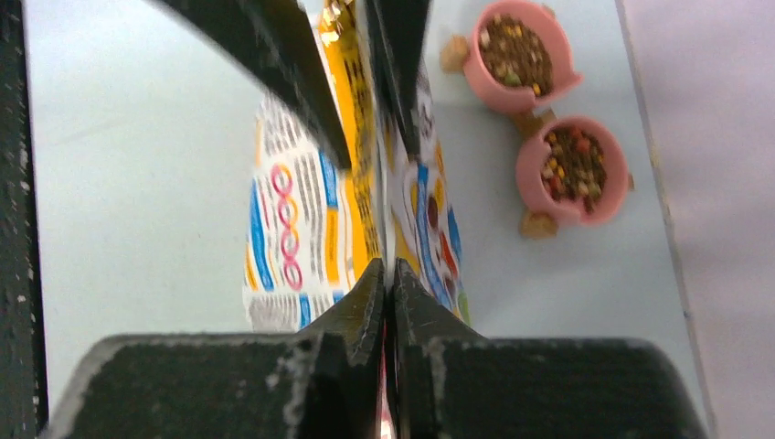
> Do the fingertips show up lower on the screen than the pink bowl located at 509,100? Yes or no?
Yes.
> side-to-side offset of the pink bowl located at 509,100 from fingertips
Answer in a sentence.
I'd say 131 millimeters to the right.
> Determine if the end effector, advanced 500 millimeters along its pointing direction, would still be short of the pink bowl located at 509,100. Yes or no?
No
